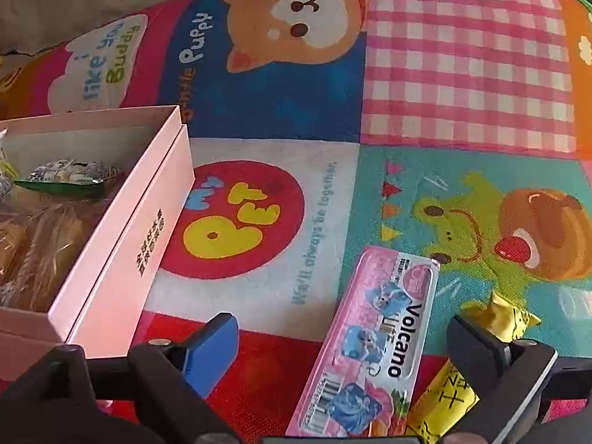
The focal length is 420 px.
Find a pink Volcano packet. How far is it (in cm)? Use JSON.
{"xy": [370, 353], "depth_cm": 18.5}
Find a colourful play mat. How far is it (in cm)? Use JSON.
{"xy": [466, 65], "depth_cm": 35.0}
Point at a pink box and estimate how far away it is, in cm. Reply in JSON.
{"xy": [133, 234], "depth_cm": 21.4}
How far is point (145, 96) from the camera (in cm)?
37.5
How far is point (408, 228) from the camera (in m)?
0.288
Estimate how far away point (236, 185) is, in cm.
32.1
